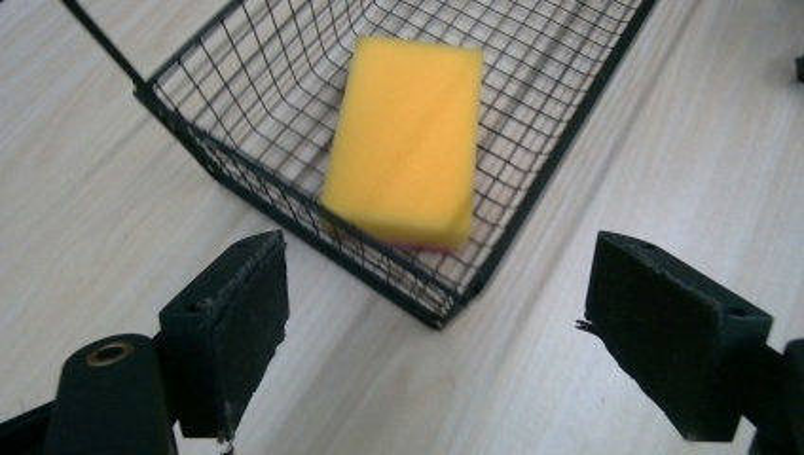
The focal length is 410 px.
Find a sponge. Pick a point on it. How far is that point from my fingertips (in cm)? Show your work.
Where the fingertips would meet: at (437, 255), depth ≈ 11.4 cm
Sponge: at (408, 143), depth ≈ 19.7 cm
Ahead = object depth − fingertip depth = 19.7 − 11.4 = 8.3 cm
Right of the fingertips ≈ -0.7 cm
Down from the fingertips ≈ -4.8 cm
Total distance = √(ahead² + right² + down²) = √(8.3² + (-0.7)² + (-4.8)²) = 9.6 cm
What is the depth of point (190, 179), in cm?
22.6
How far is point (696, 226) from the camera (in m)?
0.221
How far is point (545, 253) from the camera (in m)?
0.215
